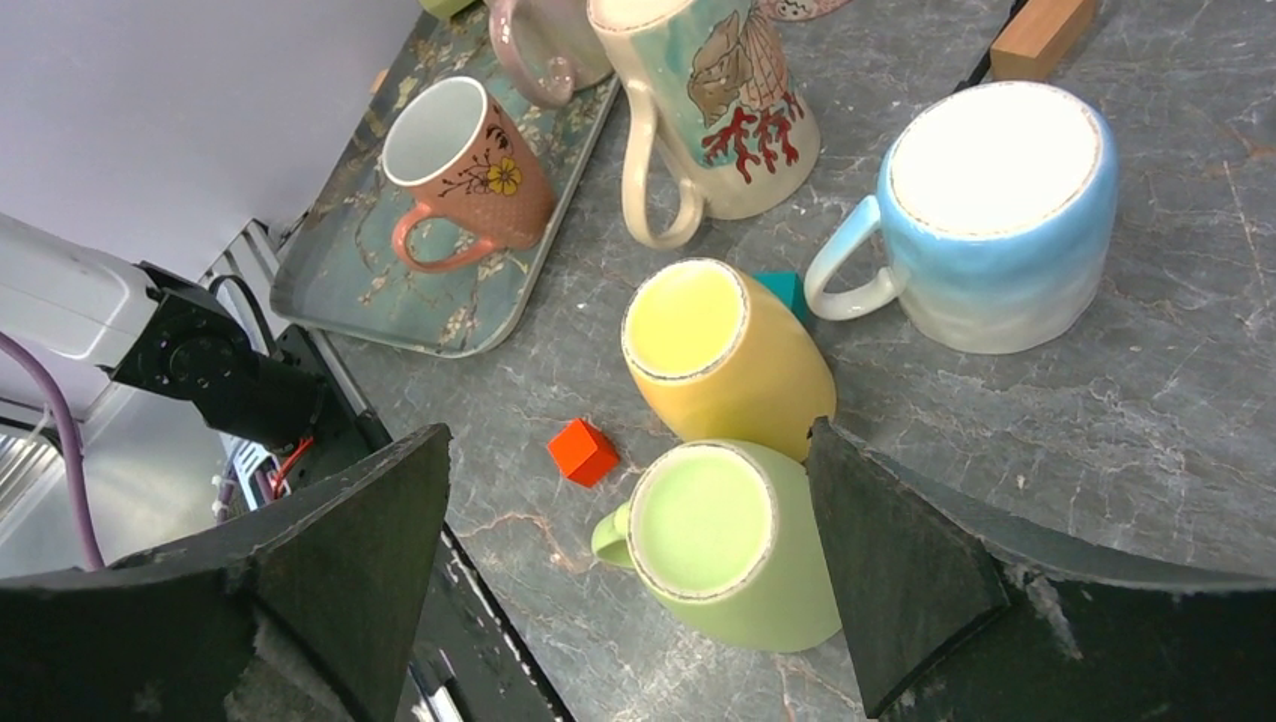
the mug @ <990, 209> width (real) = 8.5 centimetres
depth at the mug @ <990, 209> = 23.5 centimetres
